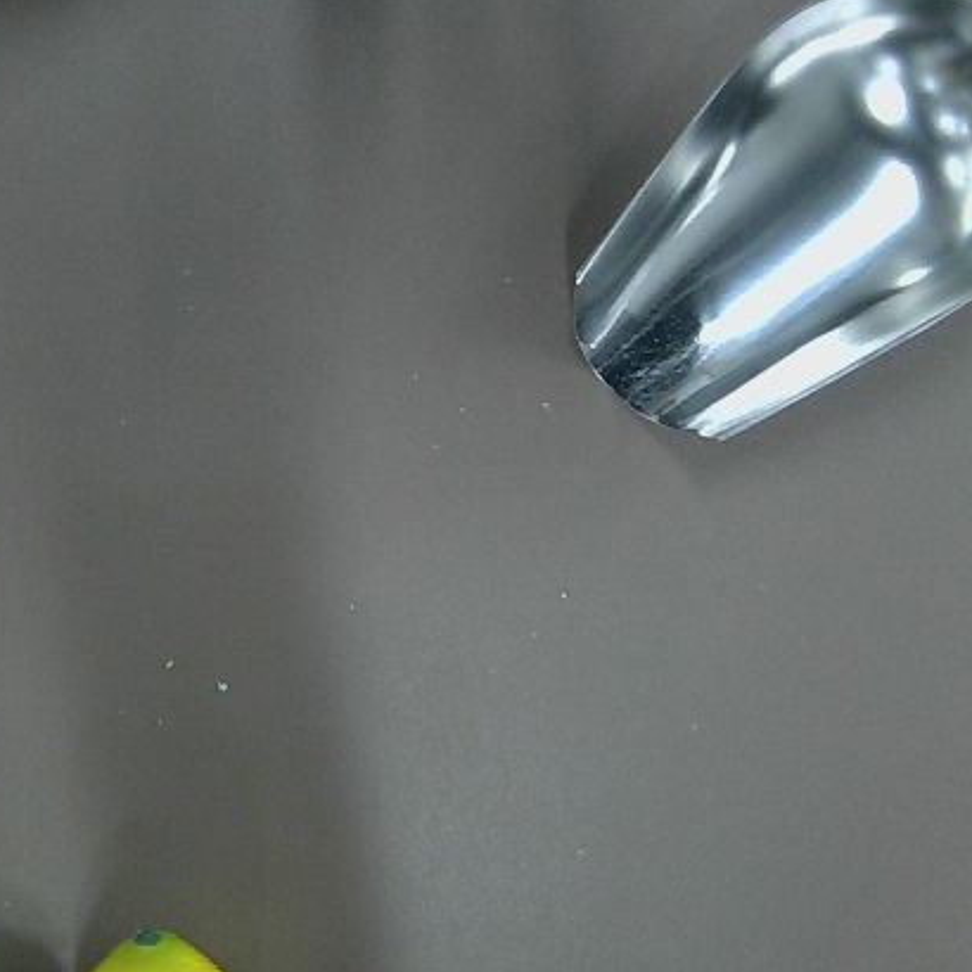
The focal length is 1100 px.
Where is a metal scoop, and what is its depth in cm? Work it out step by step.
Position in the image: (871, 171)
Edges: (799, 14), (970, 299)
Size in pixels = sqrt((970 - 799)**2 + (299 - 14)**2) = 332 px
Actual size ~ 9.9 cm
Depth = focal length * actual size / size in pixels = 1100 * 9.9 / 332 = 32.8 cm
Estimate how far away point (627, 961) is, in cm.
36.7
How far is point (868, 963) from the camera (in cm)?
36.3
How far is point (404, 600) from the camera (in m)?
0.36
